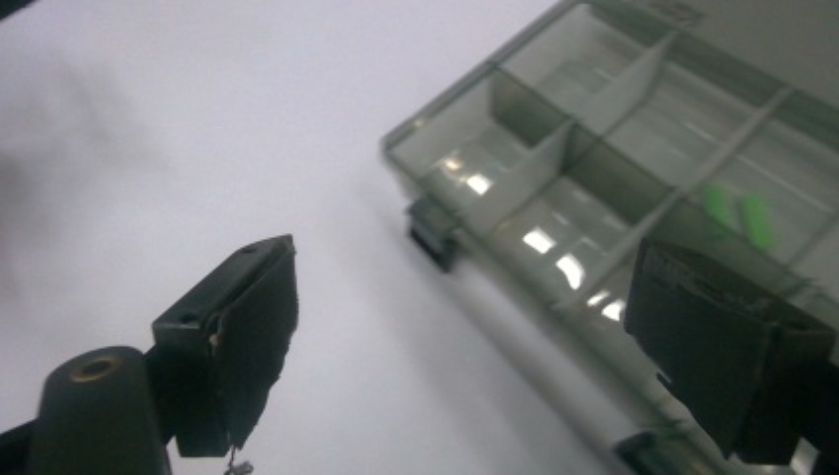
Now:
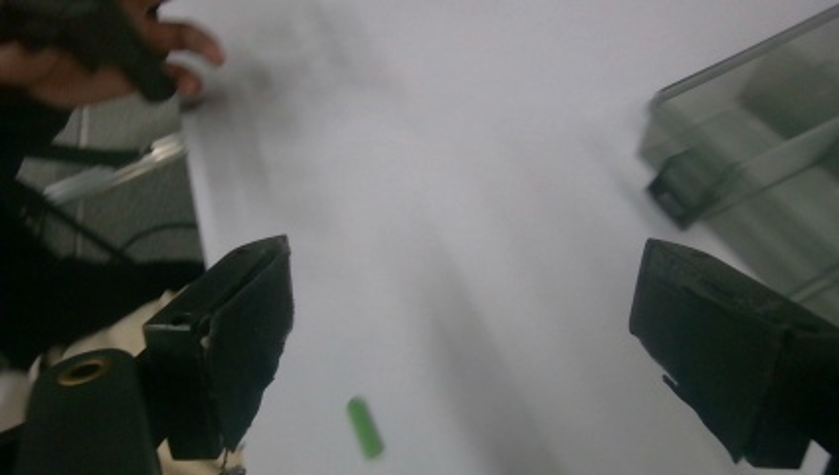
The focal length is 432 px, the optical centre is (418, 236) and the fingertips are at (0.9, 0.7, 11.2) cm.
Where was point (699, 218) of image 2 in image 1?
[459, 259]
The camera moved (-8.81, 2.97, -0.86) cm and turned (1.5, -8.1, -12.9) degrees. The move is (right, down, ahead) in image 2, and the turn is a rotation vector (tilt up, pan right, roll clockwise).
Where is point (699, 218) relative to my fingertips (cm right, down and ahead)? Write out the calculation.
In image 1: (459, 259)
Lens distortion: small
With the camera's turn undone = (459, 259) rotated by (-1.5, 8.1, 12.9) degrees = (514, 287)
Shift in x = 514 − 699 = -185 px
Pixels from centre = 514 − 418 = 96 px
Depth = (focal length × move right − pixels from centre × move ahead) ÷ shift = (432 × (-8.81) − 96 × (-0.86)) ÷ (-185) = (-3805.92 − (-82.56)) ÷ (-185) = -3723.36 ÷ (-185) = 20.1 cm
Right of the camera ≈ 13.2 cm
Down from the camera ≈ -0.9 cm
Offset = (right, down, depth) − fingertips = (13.2, -0.9, 20.1) − (0.9, 0.7, 11.2) = (12.3, -1.6, 8.9) cm
Between the fingers? no
